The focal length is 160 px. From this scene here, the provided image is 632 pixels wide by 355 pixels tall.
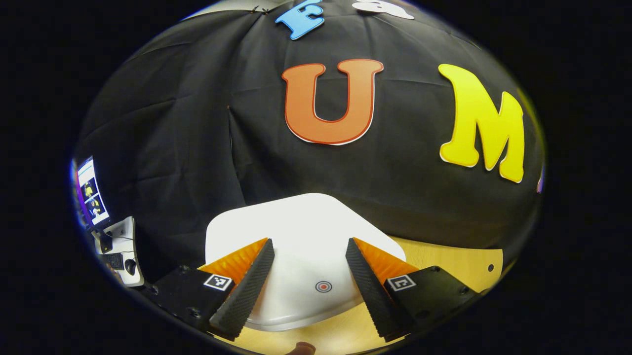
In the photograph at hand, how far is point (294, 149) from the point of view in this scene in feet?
1.482

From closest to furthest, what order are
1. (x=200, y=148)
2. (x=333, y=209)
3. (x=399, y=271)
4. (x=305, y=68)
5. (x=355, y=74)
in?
(x=399, y=271)
(x=333, y=209)
(x=355, y=74)
(x=305, y=68)
(x=200, y=148)

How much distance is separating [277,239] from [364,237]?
10.2cm

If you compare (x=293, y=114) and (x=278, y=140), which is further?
(x=278, y=140)

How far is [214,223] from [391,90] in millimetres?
440

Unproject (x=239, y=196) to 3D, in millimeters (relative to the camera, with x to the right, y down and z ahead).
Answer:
(-341, 77, 655)

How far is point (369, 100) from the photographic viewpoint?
0.307 metres

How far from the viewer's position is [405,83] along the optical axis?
9.68 inches

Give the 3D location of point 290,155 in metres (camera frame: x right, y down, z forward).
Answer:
(-0.075, -0.092, 0.471)

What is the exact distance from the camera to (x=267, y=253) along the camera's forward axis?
0.128 metres

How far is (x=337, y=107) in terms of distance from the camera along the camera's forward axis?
34.8cm

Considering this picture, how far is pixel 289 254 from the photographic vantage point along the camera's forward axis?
149mm

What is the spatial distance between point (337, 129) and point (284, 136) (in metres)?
0.168

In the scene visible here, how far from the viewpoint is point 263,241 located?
0.139m

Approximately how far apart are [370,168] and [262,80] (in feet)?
1.573

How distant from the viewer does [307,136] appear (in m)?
0.413

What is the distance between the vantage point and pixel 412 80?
0.233 metres

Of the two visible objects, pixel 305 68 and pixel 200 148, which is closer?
pixel 305 68

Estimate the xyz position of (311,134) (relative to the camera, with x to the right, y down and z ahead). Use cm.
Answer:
(-0.7, -14.5, 40.4)

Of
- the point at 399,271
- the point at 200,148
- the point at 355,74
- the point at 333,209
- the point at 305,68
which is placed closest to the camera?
the point at 399,271

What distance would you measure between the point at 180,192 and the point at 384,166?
74.9 centimetres

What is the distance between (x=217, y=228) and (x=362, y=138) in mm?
353

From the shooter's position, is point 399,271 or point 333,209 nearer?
point 399,271
